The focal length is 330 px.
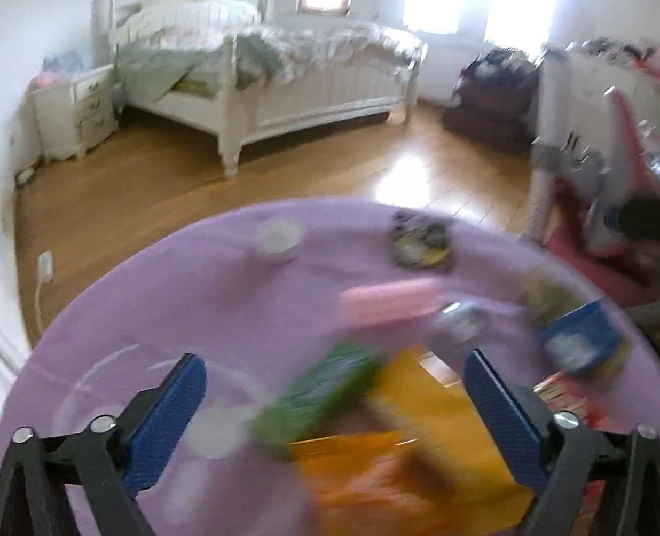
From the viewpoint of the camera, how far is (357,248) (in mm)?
289

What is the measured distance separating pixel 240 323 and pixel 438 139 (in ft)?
8.262

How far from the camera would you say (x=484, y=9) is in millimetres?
2300

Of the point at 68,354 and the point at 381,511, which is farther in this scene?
the point at 68,354

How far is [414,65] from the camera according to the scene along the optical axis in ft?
7.399

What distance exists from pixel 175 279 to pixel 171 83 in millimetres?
1961

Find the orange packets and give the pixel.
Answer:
(385, 489)

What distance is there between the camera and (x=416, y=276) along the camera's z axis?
0.891ft

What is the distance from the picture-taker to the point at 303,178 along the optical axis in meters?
1.573

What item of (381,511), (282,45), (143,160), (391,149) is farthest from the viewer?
(391,149)

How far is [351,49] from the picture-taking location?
1637mm

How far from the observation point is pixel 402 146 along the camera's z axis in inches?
81.83

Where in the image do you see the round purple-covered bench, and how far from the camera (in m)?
[140,313], 0.204 m

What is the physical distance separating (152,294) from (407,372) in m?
0.185

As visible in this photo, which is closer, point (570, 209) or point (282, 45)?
point (570, 209)

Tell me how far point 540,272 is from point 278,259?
9.93 inches

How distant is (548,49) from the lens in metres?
0.532

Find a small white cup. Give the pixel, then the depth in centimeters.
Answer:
[279,238], 28.5 centimeters

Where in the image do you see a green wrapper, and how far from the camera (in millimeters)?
(316, 399), 157 millimeters

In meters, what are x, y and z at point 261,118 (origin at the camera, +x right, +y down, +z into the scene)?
(-0.343, -0.748, 1.503)

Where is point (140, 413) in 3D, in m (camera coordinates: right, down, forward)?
(-0.051, 0.039, 0.071)
